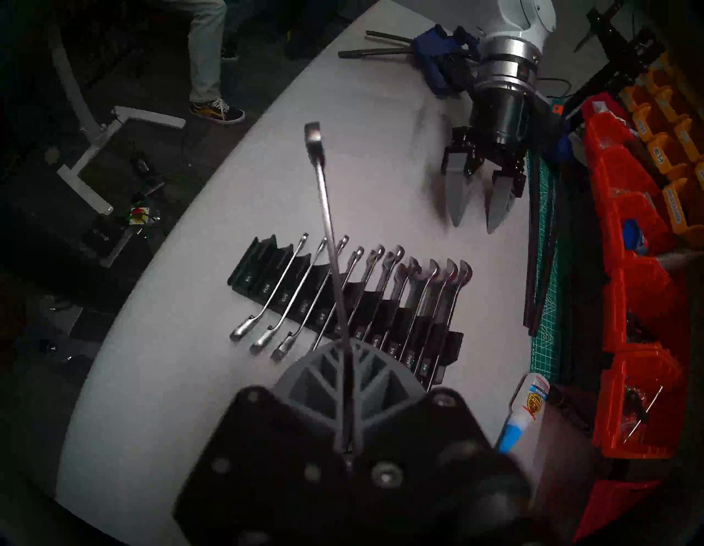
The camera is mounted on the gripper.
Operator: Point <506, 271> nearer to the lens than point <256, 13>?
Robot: Yes.
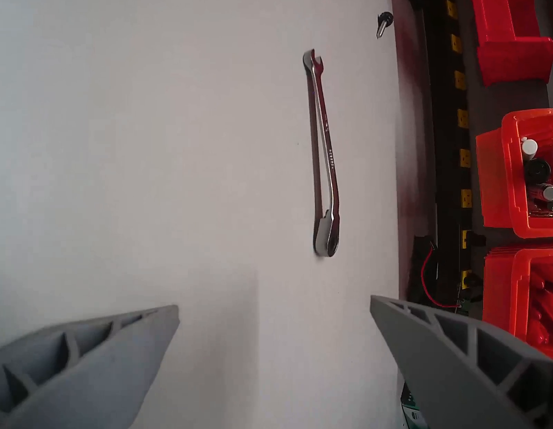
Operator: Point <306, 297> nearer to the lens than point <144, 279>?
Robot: No.
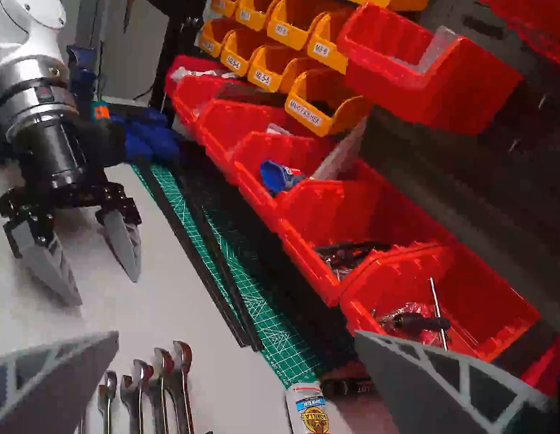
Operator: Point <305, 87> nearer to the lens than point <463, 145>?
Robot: No.
